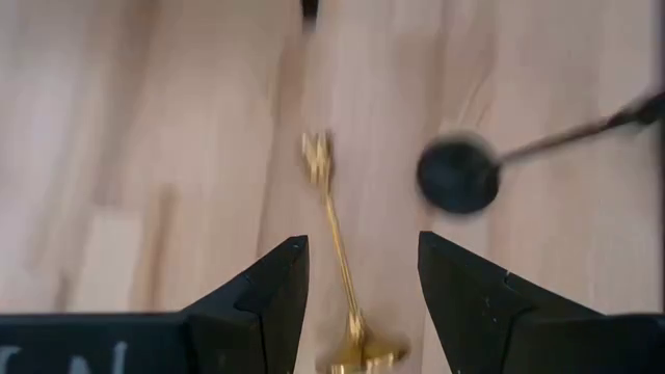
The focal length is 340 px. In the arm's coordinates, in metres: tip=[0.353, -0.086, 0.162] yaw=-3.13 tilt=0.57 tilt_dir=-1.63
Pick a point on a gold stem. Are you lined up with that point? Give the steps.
Gold stem: pixel (338, 244)
Where the gripper would land: (339, 259)
Offset right in the picture ~ -0.002 m
Offset up in the picture ~ 0.012 m
Picture right, in the arm's axes = (cos(yaw), sin(yaw)) = (cos(-3.13), sin(-3.13)) = (-1.000, -0.012)
Picture up, in the arm's axes = (-sin(yaw), cos(yaw)) = (0.012, -1.000)
Move = offset right * picture right + offset up * picture up = -0.002 * (-1.000, -0.012) + 0.012 * (0.012, -1.000) = (0.002, -0.012) m
Goal = tip + move = (0.353, -0.086) + (0.002, -0.012) = (0.355, -0.098) m
Distance to move = sqrt(0.002**2 + (-0.012)**2) = 0.012 m
Lined up (within 0.02 m)? 0.012 < 0.02, so yes
